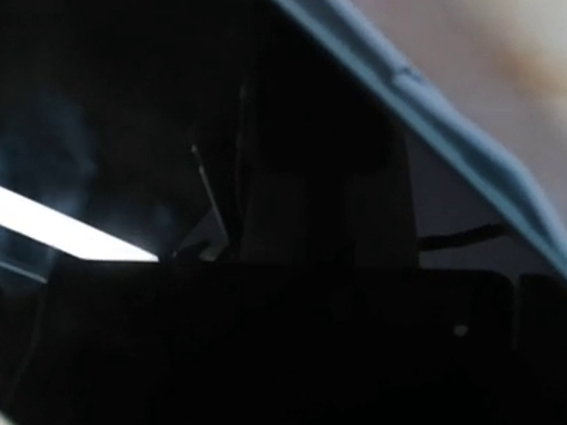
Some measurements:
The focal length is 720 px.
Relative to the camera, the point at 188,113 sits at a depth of 86 mm.
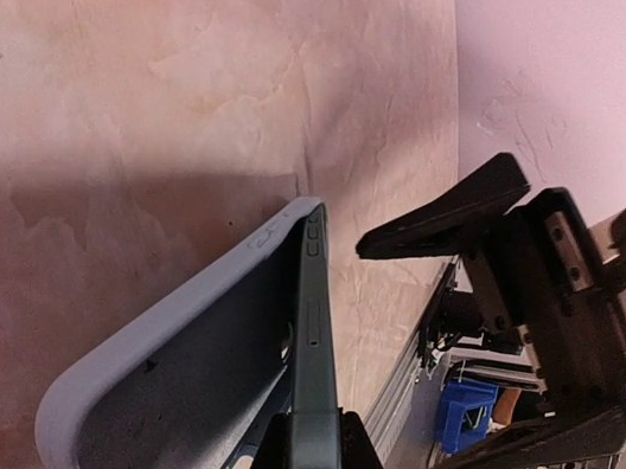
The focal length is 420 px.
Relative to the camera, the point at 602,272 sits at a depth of 151 mm.
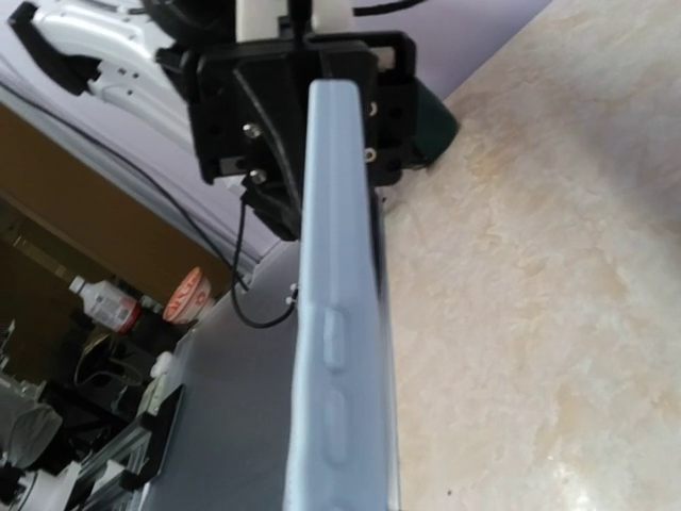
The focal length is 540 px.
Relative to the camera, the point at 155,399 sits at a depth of 888 mm.
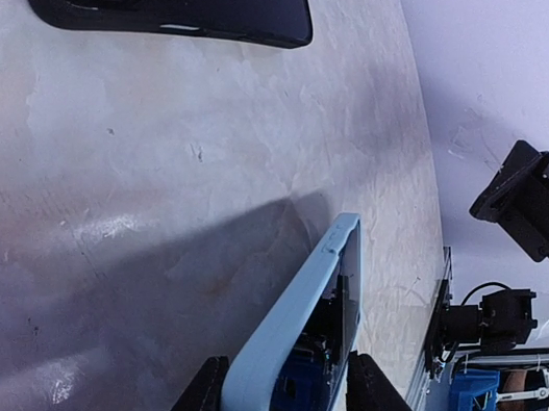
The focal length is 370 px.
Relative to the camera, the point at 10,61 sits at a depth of 70 mm.
